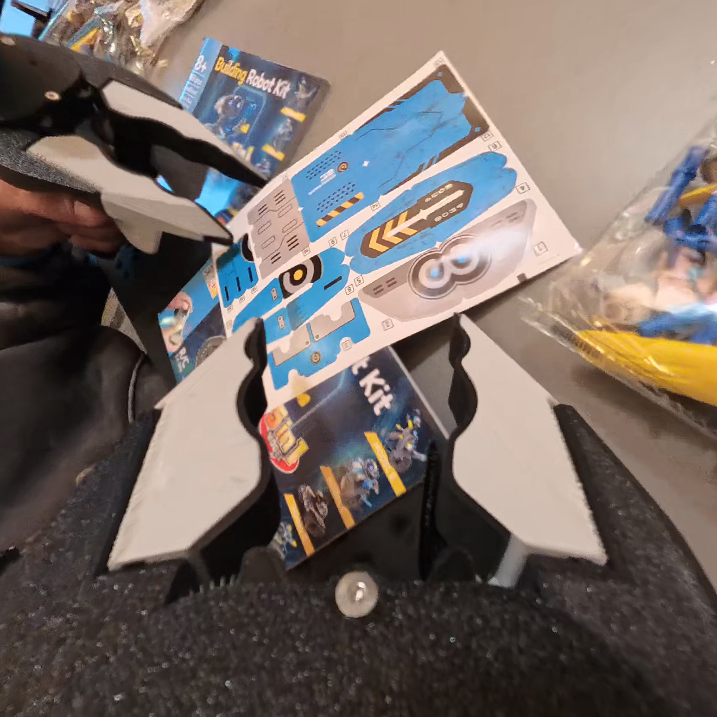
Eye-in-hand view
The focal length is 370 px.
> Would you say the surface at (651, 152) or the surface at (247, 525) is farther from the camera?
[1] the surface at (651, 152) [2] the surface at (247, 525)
1
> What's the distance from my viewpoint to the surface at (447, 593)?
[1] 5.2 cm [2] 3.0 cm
1
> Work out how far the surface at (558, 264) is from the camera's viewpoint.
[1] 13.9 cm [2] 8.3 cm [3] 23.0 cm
1
